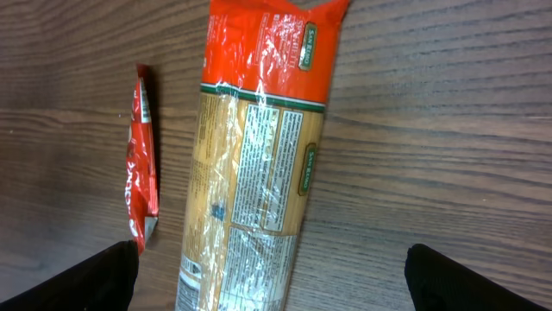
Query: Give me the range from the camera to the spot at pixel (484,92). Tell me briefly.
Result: I'd estimate 15 centimeters.
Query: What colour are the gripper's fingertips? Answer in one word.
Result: Black
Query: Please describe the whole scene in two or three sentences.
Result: A long, clear packet with a red top end and printed labels lies on a brown wooden surface, with a small, narrow red and white sachet to its left. Two dark gripper fingertips show at the lower left and lower right edges of the photo.
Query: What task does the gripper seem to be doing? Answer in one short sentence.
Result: The open gripper seems to be about to pick up a packet from a wooden surface.
